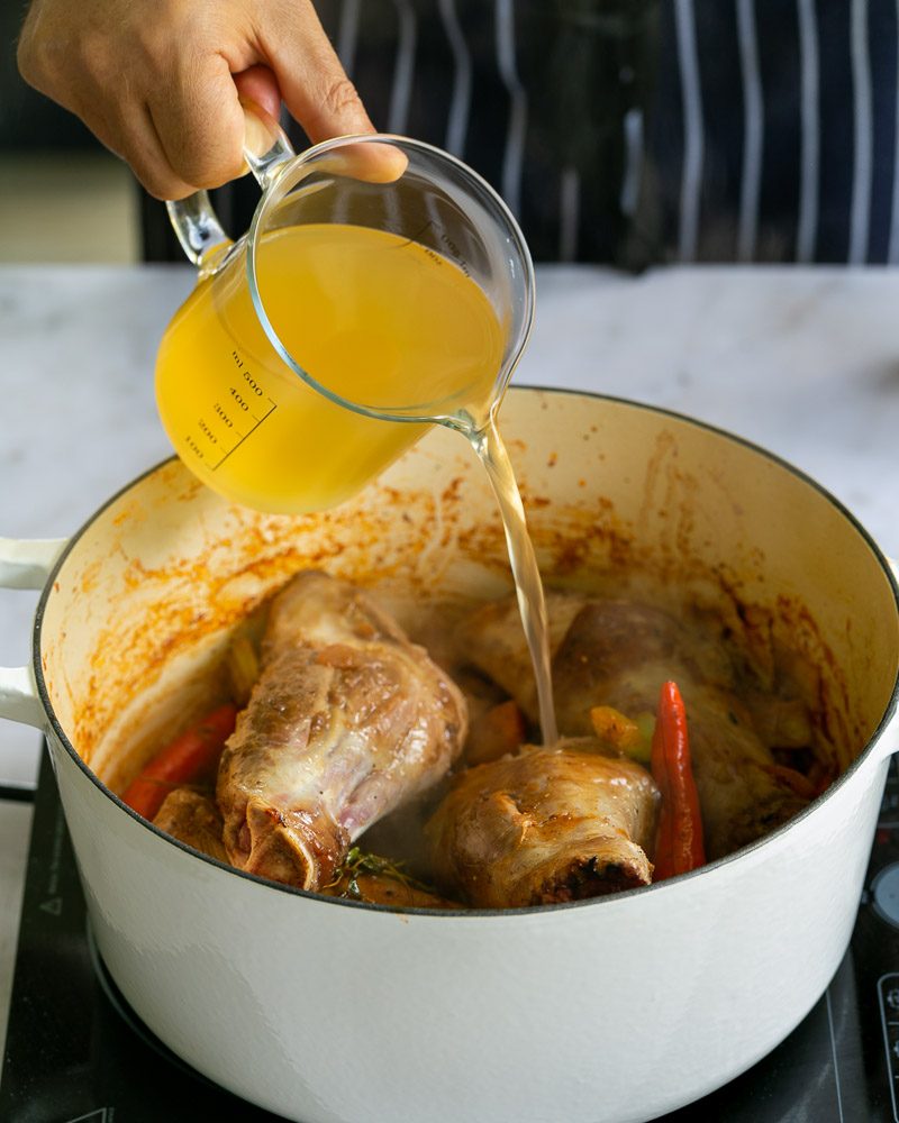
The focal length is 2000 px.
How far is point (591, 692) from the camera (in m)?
0.65
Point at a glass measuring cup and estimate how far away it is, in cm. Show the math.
Location: (338, 318)
Edge pixels: (193, 469), (477, 176)
Span in the image = √((477 − 193)² + (469 − 176)²) = 408 px
Actual span ≈ 11.8 cm
Depth = focal length × actual span / span in the image = 2000 × 11.8 / 408 = 57.8 cm
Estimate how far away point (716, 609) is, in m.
0.69
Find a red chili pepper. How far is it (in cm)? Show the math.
Location: (674, 790)
Edge pixels: (670, 684), (681, 873)
Span in the image = √((681 − 670)² + (873 − 684)²) = 189 px
Actual span ≈ 5.7 cm
Depth = focal length × actual span / span in the image = 2000 × 5.7 / 189 = 60.3 cm
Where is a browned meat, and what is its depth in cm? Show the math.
Location: (633, 684)
Edge pixels: (505, 603), (798, 809)
Span in the image = √((798 − 505)² + (809 − 603)²) = 358 px
Actual span ≈ 11.6 cm
Depth = focal length × actual span / span in the image = 2000 × 11.6 / 358 = 64.8 cm
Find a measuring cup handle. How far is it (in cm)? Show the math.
Location: (199, 203)
Edge pixels: (185, 253), (275, 120)
Span in the image = √((275 − 185)² + (253 − 120)²) = 161 px
Actual span ≈ 4.8 cm
Depth = focal length × actual span / span in the image = 2000 × 4.8 / 161 = 59.6 cm
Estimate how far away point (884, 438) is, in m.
0.82
